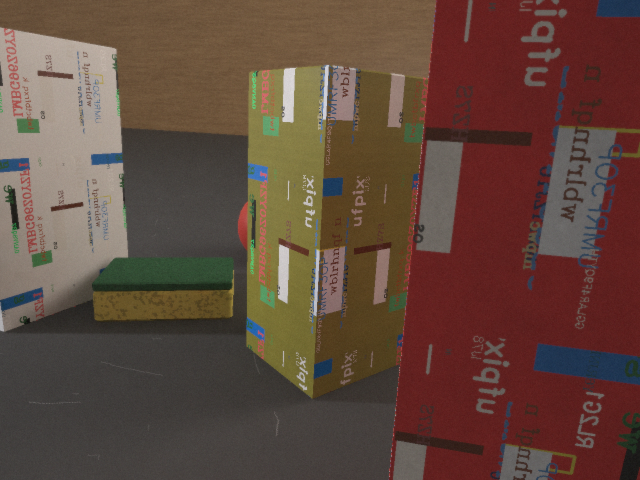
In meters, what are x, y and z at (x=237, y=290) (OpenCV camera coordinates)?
(-0.064, 0.039, 0.371)

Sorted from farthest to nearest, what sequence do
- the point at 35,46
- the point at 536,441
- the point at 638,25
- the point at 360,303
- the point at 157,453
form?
1. the point at 35,46
2. the point at 360,303
3. the point at 157,453
4. the point at 536,441
5. the point at 638,25

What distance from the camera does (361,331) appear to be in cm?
24.2

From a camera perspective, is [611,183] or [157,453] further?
[157,453]

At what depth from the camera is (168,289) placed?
0.30m

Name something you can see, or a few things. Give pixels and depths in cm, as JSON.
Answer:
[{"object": "box", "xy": [331, 219], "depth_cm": 21.3}]

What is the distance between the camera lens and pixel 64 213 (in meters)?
0.31

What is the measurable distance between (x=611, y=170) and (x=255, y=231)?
0.19 metres

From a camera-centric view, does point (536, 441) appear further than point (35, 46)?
No

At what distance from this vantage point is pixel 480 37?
0.266 feet

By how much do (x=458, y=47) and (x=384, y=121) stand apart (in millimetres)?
139

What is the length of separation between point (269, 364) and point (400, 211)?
110mm

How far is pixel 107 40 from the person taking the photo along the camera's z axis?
3138 mm

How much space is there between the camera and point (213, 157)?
1.44 meters

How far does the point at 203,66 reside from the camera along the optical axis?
2969 mm

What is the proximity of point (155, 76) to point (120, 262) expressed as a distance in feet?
10.16

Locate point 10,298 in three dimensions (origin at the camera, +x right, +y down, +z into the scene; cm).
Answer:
(-18.6, 3.5, 28.4)

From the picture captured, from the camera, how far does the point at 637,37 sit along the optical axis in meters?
0.08
